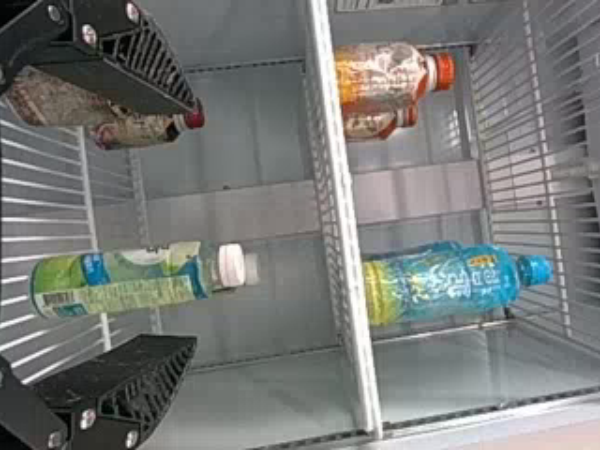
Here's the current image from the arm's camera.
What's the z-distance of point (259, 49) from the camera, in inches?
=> 23.7 in
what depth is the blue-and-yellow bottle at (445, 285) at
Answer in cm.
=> 37.7 cm
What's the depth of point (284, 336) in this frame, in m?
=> 0.673 m
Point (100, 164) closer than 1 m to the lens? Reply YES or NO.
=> YES
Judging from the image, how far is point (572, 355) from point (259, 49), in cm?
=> 58.8 cm
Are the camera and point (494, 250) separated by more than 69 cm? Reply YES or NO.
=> NO
